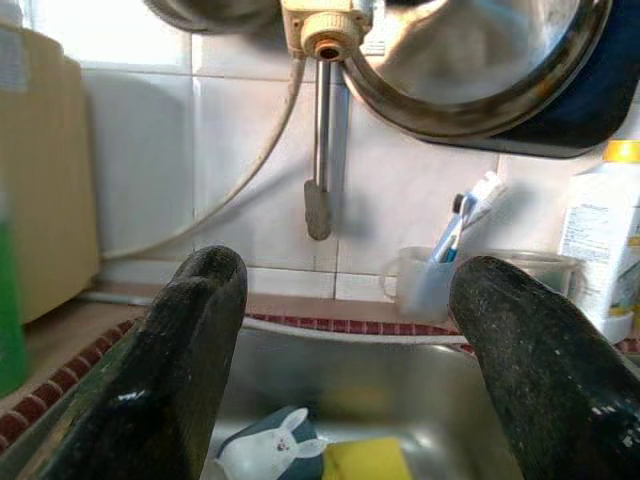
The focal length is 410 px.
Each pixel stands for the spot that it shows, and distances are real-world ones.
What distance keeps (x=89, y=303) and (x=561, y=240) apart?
56.8cm

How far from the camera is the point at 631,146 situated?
42.2cm

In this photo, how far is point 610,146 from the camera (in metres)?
0.44

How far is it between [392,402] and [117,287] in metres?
0.38

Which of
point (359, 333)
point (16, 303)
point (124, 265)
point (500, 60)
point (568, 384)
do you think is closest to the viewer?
point (568, 384)

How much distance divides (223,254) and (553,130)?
473 mm

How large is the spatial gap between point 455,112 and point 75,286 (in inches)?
18.15

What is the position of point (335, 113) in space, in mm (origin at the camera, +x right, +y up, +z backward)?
(18, 156, -490)

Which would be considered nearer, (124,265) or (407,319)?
(407,319)

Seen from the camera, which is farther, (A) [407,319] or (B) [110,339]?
(A) [407,319]

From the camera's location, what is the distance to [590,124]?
17.44 inches

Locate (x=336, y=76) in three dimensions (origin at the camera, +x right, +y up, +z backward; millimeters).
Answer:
(18, 196, -477)

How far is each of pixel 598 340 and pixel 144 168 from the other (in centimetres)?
53.5

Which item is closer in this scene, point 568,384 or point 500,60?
point 568,384

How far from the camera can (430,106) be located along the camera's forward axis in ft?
1.39

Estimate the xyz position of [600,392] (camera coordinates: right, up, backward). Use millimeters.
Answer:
(40, -22, -57)

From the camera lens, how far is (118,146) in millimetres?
506

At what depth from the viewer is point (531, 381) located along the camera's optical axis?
0.07 metres

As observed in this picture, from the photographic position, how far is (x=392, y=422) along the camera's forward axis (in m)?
0.49

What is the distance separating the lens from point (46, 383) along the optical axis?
335 millimetres

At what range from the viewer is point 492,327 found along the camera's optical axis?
0.08 meters

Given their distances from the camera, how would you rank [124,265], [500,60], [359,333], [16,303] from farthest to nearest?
[124,265] > [359,333] > [500,60] > [16,303]

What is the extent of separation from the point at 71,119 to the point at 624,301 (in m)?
0.64
